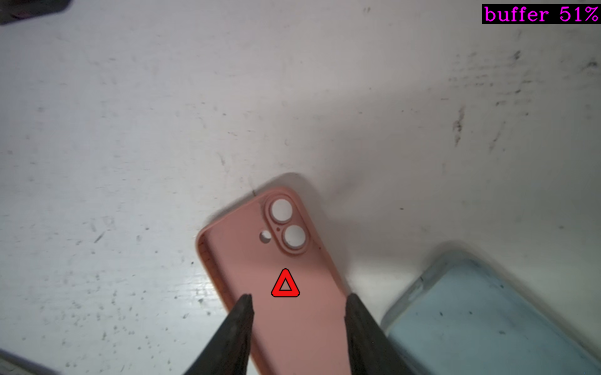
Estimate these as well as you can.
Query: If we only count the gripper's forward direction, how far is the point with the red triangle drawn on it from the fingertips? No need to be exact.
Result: 35 mm.
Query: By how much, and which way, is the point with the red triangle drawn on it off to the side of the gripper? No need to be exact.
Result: 8 mm left.
